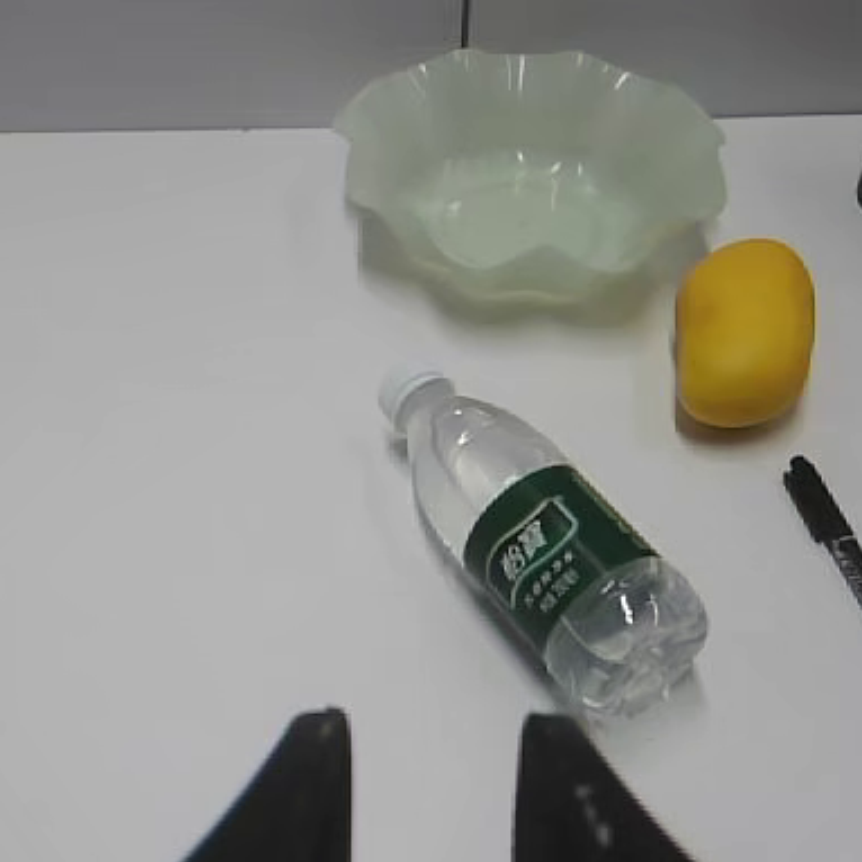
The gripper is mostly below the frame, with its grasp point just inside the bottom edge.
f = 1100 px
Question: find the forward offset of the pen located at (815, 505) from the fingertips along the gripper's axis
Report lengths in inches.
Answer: about 13.6 in

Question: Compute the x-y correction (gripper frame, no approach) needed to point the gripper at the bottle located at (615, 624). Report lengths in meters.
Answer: right: 0.068 m, down: 0.101 m

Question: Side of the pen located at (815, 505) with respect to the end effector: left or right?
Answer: right

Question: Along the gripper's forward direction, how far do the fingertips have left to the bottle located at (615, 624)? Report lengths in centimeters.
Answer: about 24.2 cm

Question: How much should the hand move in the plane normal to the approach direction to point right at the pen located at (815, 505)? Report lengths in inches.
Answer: right: 6.7 in, down: 3.8 in

